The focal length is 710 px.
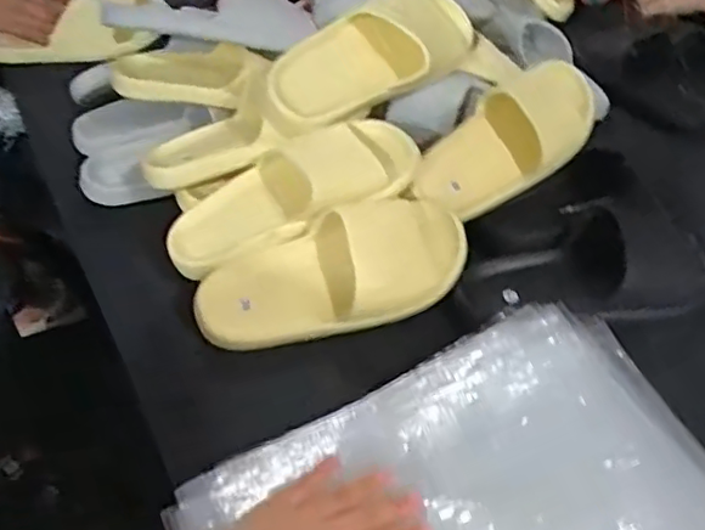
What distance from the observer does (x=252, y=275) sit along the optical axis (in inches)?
25.54

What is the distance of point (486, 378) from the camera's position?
0.552 m

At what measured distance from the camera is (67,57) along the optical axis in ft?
3.416

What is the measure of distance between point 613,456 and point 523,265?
0.230 m

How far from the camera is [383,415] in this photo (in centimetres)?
54.2

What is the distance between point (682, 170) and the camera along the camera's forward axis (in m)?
0.868

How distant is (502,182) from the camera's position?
73.7 centimetres

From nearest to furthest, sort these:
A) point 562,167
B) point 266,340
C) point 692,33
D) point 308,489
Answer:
1. point 308,489
2. point 266,340
3. point 562,167
4. point 692,33

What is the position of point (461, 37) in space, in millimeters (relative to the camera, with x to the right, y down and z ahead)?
(137, -286, 887)

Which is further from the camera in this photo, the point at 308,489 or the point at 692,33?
the point at 692,33

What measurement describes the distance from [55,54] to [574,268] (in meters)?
0.822

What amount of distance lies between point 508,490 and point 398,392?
0.360ft

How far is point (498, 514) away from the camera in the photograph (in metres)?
0.488

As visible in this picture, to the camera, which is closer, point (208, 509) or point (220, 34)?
point (208, 509)

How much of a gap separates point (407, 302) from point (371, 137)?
160mm

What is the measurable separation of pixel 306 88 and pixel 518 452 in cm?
41.4

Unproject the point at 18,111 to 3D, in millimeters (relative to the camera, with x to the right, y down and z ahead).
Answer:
(-446, -206, 944)

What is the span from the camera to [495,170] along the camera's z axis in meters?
0.733

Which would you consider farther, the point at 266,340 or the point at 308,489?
the point at 266,340

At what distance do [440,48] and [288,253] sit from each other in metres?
0.390

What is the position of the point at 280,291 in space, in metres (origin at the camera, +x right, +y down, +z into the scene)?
(-0.066, 0.024, 0.643)

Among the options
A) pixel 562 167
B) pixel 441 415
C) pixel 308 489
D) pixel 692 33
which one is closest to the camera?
pixel 308 489

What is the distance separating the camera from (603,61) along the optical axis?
39.32 inches
